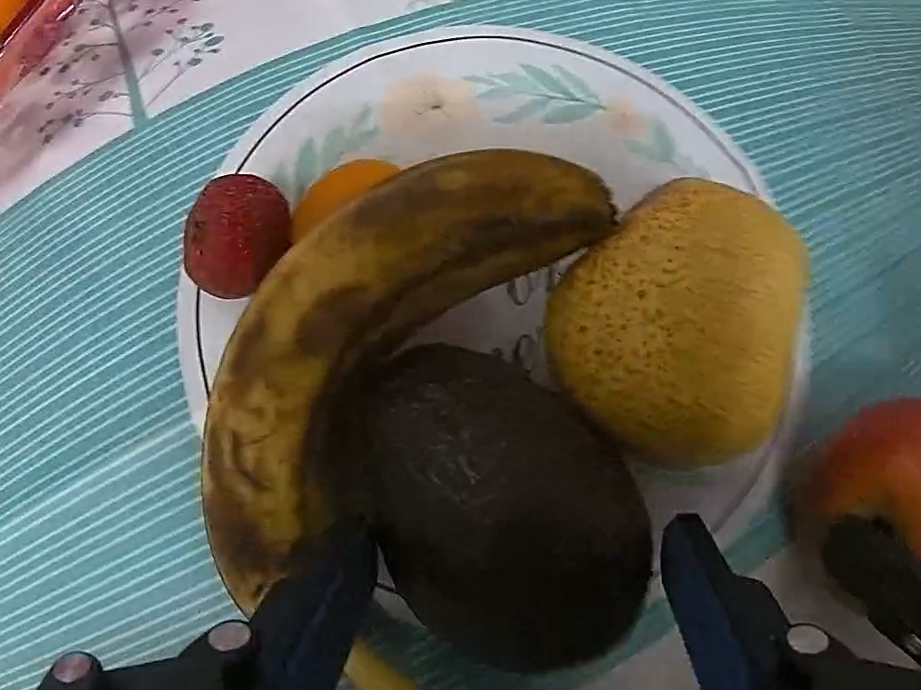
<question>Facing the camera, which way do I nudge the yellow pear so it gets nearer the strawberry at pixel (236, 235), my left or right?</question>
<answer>right</answer>
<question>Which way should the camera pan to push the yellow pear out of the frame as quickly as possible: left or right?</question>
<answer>left</answer>
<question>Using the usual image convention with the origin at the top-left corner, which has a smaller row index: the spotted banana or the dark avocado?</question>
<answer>the spotted banana</answer>
